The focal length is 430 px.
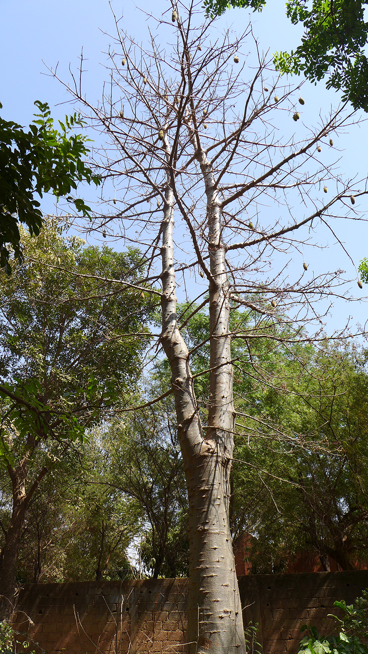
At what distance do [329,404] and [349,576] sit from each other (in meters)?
2.77

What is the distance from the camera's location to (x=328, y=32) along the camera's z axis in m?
4.34

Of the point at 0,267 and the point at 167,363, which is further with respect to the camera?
the point at 167,363

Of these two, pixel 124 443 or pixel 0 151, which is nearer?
pixel 0 151

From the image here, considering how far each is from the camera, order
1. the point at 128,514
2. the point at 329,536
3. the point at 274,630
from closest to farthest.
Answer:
the point at 274,630, the point at 329,536, the point at 128,514

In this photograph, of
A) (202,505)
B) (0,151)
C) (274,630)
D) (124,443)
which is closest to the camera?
(0,151)

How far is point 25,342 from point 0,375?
0.74m

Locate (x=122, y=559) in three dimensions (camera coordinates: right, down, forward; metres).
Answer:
(-1.87, 7.05, 13.05)

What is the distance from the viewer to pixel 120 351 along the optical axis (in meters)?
7.74

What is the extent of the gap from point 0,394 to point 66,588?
4653mm

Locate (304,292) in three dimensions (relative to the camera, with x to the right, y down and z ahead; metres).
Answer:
(1.05, -0.30, 3.76)

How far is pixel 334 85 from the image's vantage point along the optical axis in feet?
13.9

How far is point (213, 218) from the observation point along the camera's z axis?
13.9 ft

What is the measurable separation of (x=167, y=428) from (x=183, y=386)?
5.75 metres

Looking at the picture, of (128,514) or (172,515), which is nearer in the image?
(172,515)

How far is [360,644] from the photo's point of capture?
121 inches

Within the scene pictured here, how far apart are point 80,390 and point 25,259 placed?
17.3ft

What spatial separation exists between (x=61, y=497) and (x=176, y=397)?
7.31 meters

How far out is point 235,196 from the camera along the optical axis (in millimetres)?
4371

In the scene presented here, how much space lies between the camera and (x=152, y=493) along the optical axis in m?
8.89

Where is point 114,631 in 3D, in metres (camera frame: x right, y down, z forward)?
(-0.90, 3.93, 5.55)

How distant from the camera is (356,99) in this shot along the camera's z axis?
3.77 metres

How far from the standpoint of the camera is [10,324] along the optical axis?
8.12 meters
